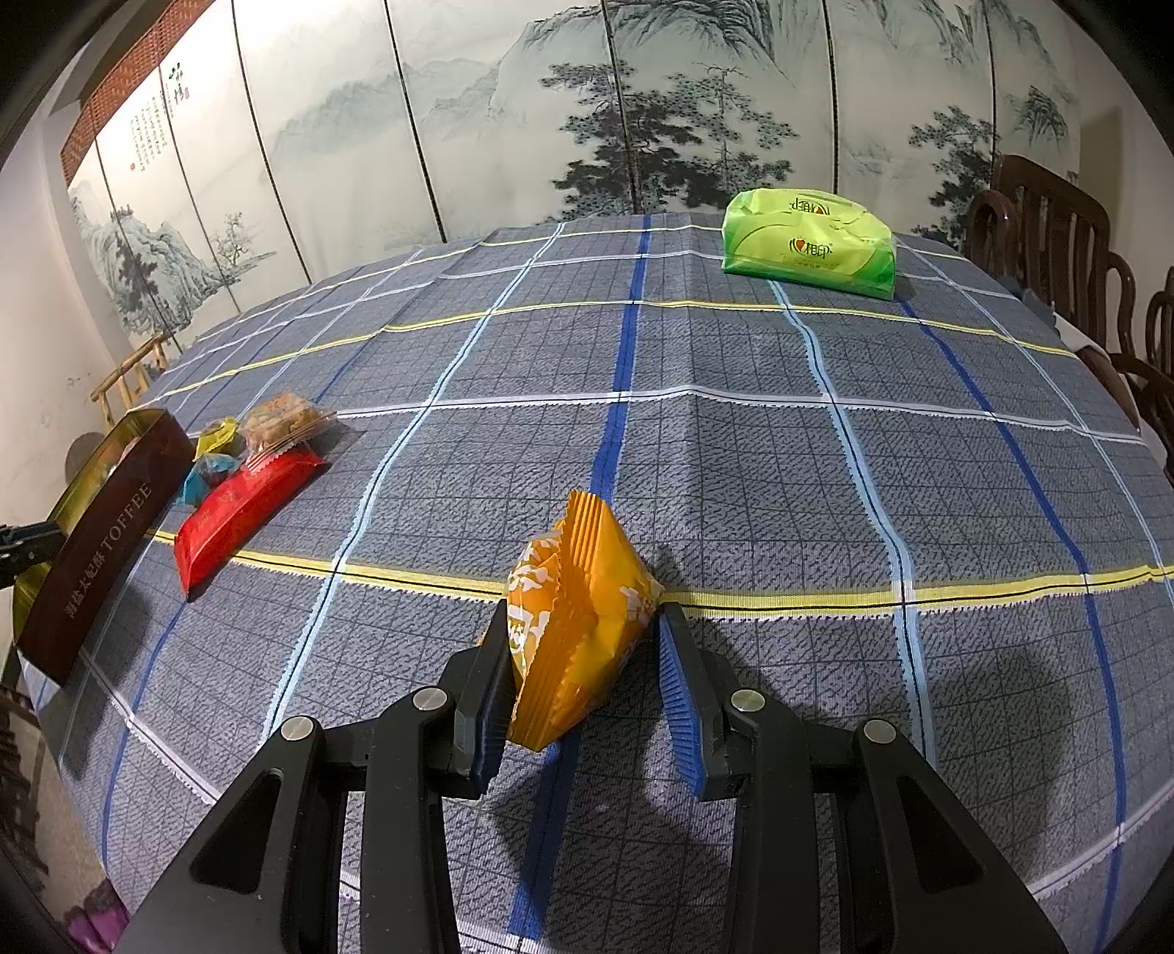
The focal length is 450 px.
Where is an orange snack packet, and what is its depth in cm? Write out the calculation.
Location: (580, 594)
Edge pixels: (506, 589), (624, 660)
Size in the image = √((624 - 506)² + (660 - 589)²) = 138 px
True size ≈ 3.2 cm
Distance = focal length · true size / size in the image = 450 · 3.2 / 138 = 10.4 cm
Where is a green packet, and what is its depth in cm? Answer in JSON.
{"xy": [813, 236], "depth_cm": 25.6}
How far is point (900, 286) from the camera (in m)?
0.279
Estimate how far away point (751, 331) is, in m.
0.240
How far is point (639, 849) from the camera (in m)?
0.087
